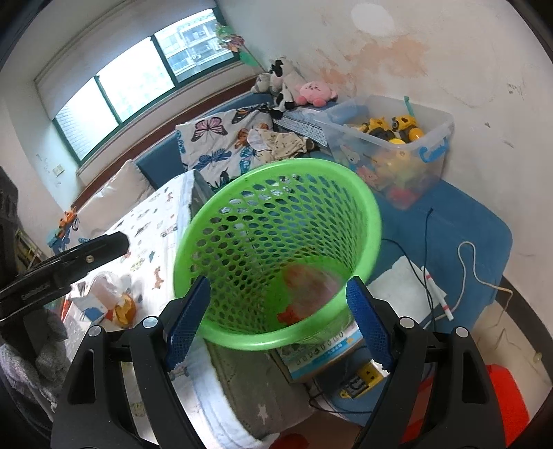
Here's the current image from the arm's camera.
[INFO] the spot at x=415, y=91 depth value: 51.6 centimeters
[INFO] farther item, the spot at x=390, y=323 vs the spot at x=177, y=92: the spot at x=177, y=92
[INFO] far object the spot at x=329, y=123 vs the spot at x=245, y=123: the spot at x=245, y=123
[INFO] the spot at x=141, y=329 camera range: 6.5 centimeters
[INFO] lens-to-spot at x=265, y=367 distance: 27.8 centimeters
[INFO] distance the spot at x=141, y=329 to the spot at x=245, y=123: 124.9 centimeters
